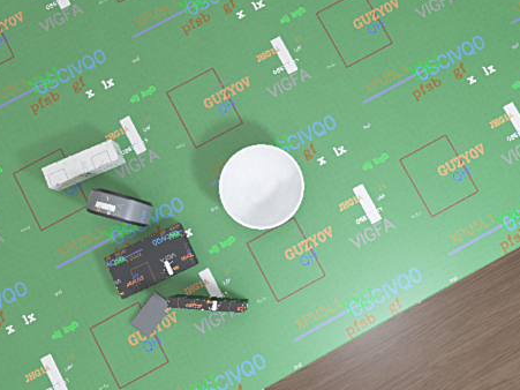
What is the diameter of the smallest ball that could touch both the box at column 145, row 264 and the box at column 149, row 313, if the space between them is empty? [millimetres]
9 millimetres
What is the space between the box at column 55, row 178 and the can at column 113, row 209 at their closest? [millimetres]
27 millimetres
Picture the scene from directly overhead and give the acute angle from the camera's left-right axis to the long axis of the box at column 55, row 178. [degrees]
23 deg
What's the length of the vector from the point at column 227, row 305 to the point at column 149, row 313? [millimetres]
137 millimetres
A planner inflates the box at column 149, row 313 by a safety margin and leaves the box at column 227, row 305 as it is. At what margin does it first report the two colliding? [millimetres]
6 millimetres
